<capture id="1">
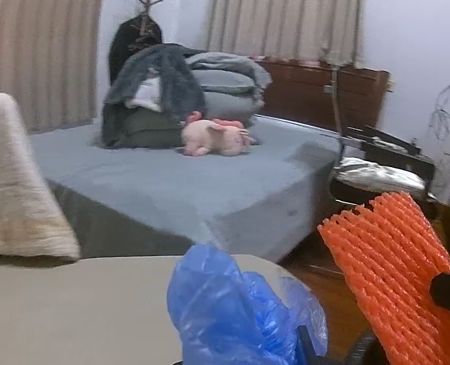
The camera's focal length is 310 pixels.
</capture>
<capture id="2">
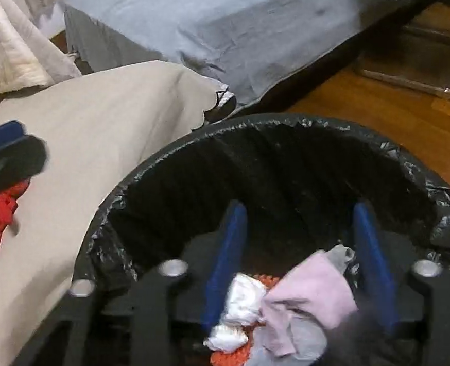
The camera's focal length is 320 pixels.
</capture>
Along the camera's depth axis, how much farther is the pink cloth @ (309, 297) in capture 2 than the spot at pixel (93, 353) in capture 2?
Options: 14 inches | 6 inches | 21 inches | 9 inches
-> 9 inches
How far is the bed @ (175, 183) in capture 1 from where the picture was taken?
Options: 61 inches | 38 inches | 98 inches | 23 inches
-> 38 inches
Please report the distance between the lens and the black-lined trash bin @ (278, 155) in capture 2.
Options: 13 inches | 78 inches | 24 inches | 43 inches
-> 13 inches
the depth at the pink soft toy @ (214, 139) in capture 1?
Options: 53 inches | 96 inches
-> 53 inches
